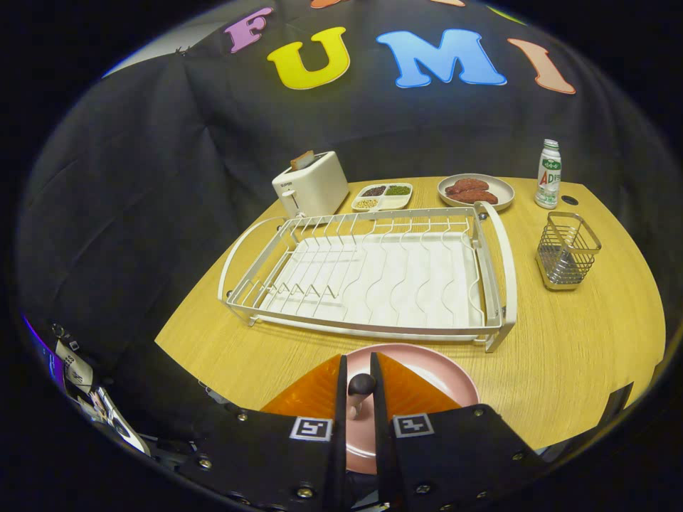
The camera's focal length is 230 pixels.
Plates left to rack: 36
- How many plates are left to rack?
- There are 36 plates left to rack.
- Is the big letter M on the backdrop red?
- No, it's blue.
- What's the distance to the point at (380, 131) from the camera position, in cm?
- about 62.9 centimeters
- Determine whether the point at (516, 211) or the round pink plate at pixel (436, 373) is closer to the camera.
- the round pink plate at pixel (436, 373)
- Say which is nearer to the lens: the point at (220, 313) or the point at (458, 137).
- the point at (220, 313)
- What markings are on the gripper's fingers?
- Black and white square tags.
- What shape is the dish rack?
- Roughly rectangular.
- depth from camera for the point at (186, 281)
Use cm.
- about 83.5 centimeters
